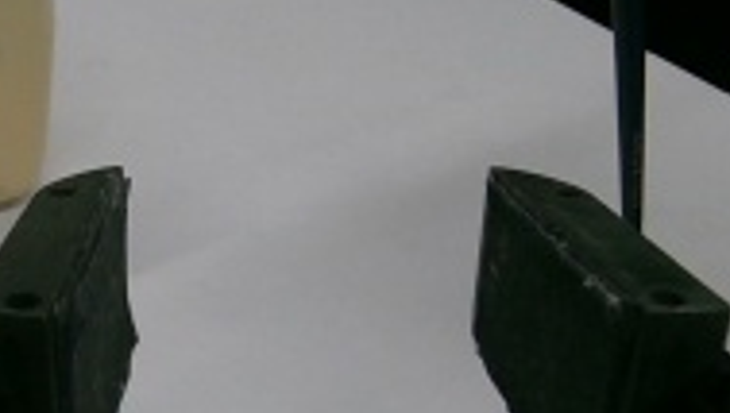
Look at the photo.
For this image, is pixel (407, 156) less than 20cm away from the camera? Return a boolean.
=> False
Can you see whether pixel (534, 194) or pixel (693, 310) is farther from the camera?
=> My answer is pixel (534, 194).
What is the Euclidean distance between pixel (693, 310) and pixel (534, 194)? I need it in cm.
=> It comes to 2.7cm.
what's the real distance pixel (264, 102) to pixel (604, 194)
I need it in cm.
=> About 16.5cm apart.
